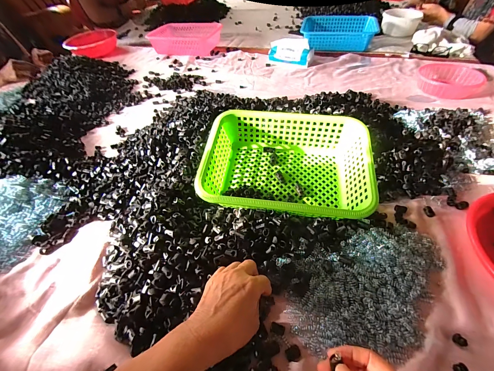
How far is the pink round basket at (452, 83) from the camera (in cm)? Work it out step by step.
Edges: (417, 80), (487, 80)
Physical size ~ 22.1 cm
Size in pixels = 487 - 417 = 70 px
Focal length ~ 240 px
Depth = focal length * physical size / size in pixels = 240 * 22.1 / 70 = 75.8 cm
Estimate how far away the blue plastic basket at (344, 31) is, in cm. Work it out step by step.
Edges: (299, 31), (379, 31)
Physical size ~ 34.9 cm
Size in pixels = 379 - 299 = 80 px
Depth = focal length * physical size / size in pixels = 240 * 34.9 / 80 = 104.7 cm
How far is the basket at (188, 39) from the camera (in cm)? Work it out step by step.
Edges: (145, 37), (220, 37)
Physical size ~ 35.2 cm
Size in pixels = 220 - 145 = 75 px
Depth = focal length * physical size / size in pixels = 240 * 35.2 / 75 = 112.6 cm
